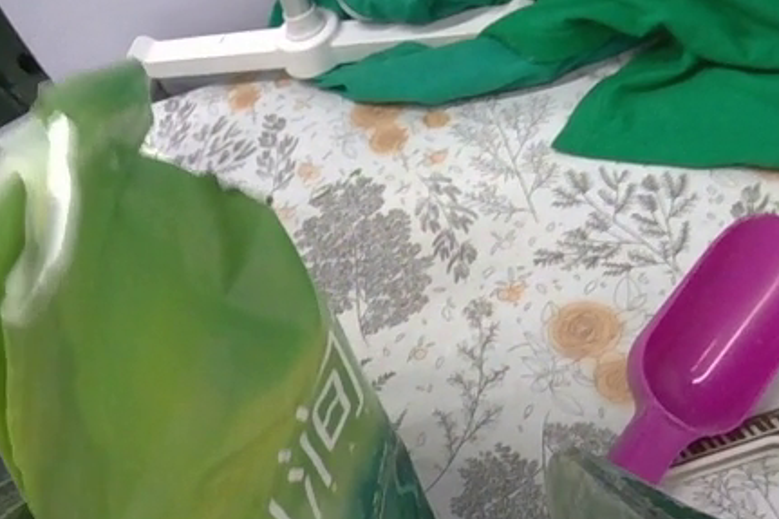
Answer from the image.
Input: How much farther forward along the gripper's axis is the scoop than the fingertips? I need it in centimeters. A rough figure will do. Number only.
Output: 16
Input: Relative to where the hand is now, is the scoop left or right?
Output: right
